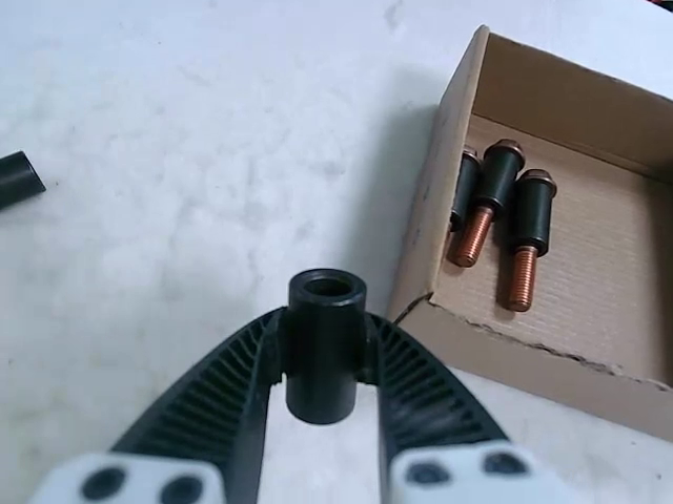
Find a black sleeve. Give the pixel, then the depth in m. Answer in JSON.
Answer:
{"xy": [327, 358], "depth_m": 0.121}

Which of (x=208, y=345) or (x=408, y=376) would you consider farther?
(x=208, y=345)

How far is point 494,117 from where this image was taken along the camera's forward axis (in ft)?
0.85

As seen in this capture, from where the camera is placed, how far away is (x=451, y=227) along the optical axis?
0.22m

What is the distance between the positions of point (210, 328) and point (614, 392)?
0.15m

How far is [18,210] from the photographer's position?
0.19 meters

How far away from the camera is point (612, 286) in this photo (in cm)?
22.6

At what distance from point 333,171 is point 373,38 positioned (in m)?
0.10

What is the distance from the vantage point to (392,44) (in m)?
0.28

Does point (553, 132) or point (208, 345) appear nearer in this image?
point (208, 345)

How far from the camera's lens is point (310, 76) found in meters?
0.26

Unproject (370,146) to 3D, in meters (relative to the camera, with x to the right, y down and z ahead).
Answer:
(0.012, -0.055, 0.243)

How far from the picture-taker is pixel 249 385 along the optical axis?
98 millimetres

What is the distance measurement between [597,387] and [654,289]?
9.0 cm

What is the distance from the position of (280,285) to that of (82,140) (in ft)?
0.37

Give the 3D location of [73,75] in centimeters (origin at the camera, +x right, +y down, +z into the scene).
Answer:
(-13.3, -8.7, 23.1)

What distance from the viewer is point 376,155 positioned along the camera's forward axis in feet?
0.79
